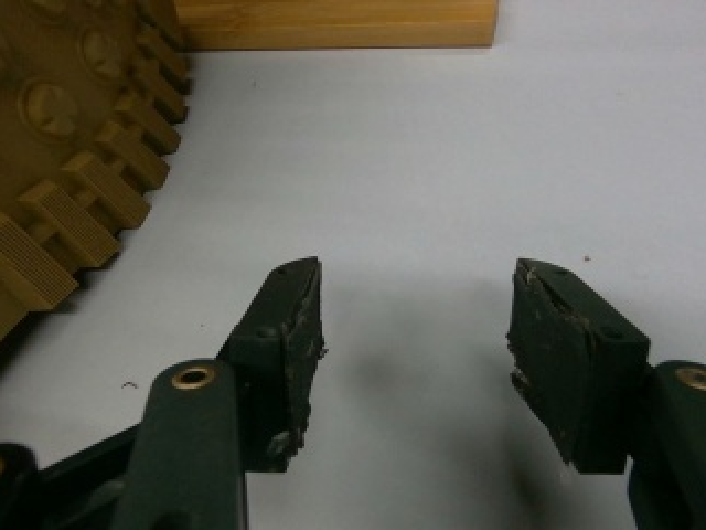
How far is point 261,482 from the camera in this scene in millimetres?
110

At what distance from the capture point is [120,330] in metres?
0.14

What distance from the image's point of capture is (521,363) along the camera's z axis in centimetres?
9.8

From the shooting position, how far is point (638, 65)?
159 mm

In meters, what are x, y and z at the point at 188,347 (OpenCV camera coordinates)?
(-0.046, 0.023, 0.136)

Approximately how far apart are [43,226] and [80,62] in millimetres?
49

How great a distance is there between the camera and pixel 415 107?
17.1cm

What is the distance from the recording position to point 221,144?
18.3cm

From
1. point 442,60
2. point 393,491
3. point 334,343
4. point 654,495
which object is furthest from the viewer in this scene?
point 442,60

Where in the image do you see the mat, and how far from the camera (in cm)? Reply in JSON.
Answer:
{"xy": [596, 144], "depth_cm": 14.5}

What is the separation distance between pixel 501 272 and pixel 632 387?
0.06 metres

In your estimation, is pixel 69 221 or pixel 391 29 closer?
pixel 69 221

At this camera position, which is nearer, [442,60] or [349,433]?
[349,433]

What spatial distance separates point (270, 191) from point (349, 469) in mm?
94

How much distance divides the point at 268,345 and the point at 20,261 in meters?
0.10

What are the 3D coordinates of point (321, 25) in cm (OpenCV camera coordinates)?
(-1.3, -9.8, 19.5)

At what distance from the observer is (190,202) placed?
0.17 meters

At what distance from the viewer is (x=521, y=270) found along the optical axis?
0.09 meters
